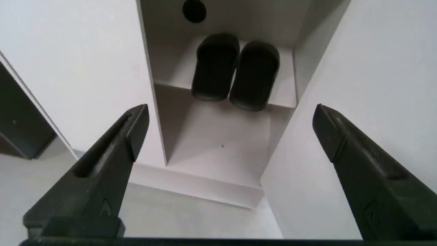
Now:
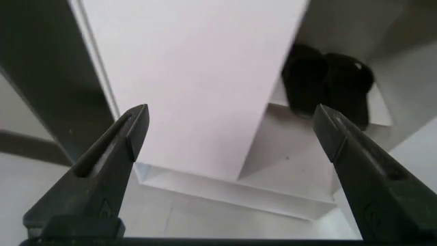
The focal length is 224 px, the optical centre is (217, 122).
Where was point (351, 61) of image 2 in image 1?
[266, 46]
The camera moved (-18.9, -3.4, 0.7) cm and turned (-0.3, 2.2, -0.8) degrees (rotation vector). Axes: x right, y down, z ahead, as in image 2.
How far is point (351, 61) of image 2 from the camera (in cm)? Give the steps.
Match in image 1: (266, 46)
Lens distortion: small
Without the rotation = (266, 46) rotated by (0.3, -2.2, 0.8) degrees = (258, 46)
Shift in x = 258 - 351 = -93 px
Pixels from centre = 258 - 217 = 41 px
Depth = (focal length * move right - pixels from centre * move ahead) / shift = (224 * (-18.9) - 41 * 0.7) / (-93) = (-4233.6 - 28.7) / (-93) = -4262.3 / (-93) = 45.8 cm
